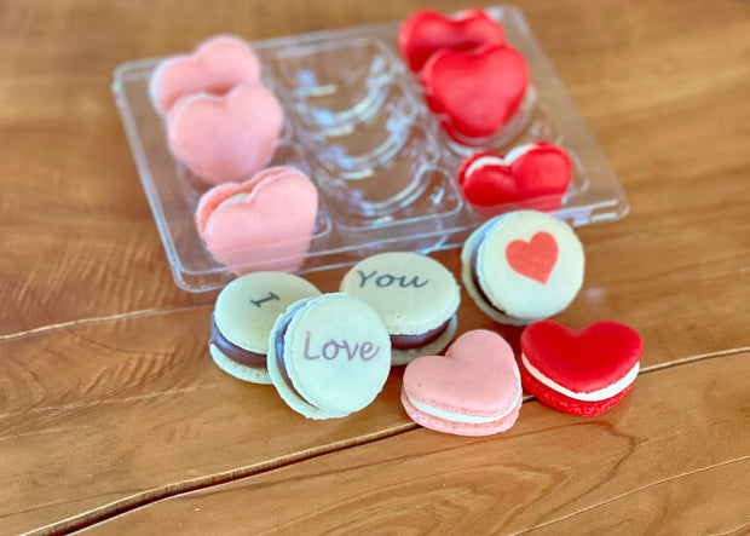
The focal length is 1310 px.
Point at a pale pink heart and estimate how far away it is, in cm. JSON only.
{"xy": [260, 220], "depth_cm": 50.8}
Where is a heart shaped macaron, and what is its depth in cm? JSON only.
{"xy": [580, 364], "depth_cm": 47.6}
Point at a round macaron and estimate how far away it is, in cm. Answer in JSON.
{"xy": [523, 266], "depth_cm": 50.2}
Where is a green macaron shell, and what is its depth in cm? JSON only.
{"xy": [329, 356], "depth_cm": 46.2}
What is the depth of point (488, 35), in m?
0.583
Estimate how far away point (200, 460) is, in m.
0.466
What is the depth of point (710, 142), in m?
0.592
